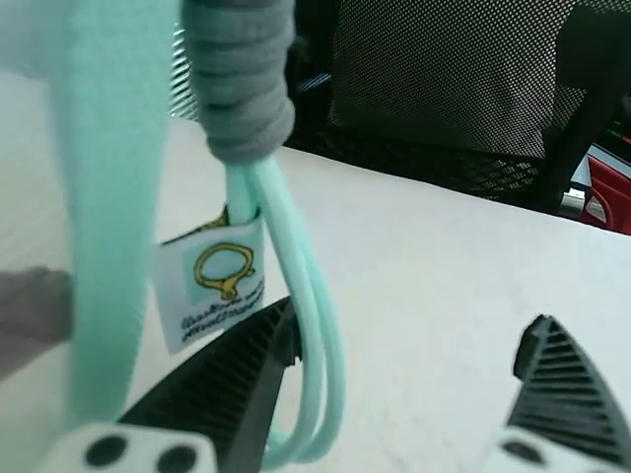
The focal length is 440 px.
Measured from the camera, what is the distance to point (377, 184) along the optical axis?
42.7 cm

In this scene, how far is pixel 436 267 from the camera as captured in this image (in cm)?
35.6

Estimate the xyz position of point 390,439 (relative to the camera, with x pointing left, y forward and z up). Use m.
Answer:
(-0.037, 0.252, -0.114)

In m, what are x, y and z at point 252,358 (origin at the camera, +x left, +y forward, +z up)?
(0.017, 0.103, -0.028)

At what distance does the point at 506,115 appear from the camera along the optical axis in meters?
0.573

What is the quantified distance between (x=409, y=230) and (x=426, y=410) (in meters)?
0.162

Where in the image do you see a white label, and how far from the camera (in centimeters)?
(212,281), 13.8 centimeters

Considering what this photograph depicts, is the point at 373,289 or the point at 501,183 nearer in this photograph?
the point at 373,289

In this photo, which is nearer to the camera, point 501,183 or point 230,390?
point 230,390

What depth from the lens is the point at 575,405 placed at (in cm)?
8.7

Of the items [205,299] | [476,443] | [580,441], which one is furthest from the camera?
[476,443]

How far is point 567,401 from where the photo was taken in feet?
0.288

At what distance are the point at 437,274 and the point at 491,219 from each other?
9.6 cm

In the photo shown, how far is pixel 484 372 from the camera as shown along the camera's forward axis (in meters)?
0.290

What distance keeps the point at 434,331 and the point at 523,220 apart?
0.168 m

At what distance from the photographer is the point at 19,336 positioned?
10.48 inches

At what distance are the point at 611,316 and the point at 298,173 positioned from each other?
11.26 inches

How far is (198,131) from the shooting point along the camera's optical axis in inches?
18.47
